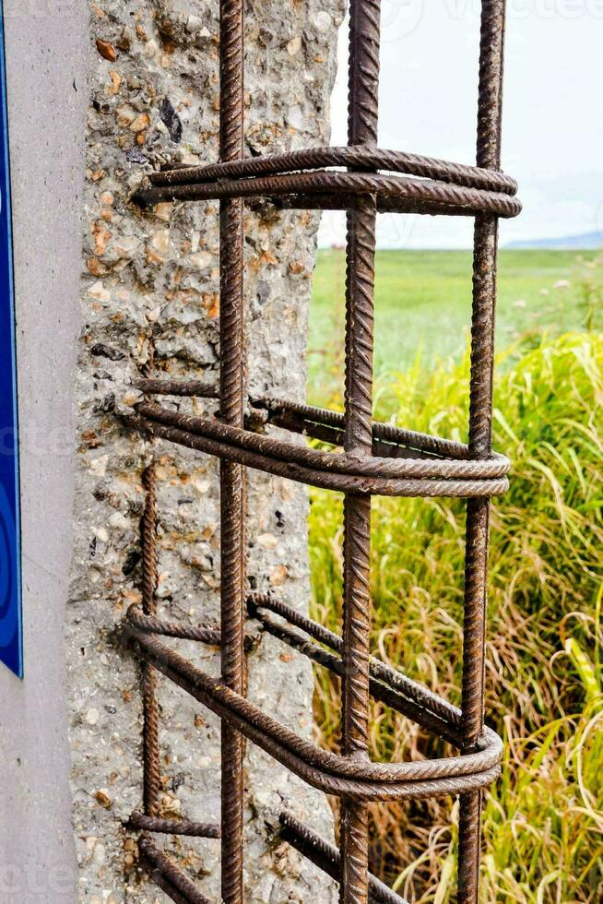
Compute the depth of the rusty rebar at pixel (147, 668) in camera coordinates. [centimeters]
121 cm
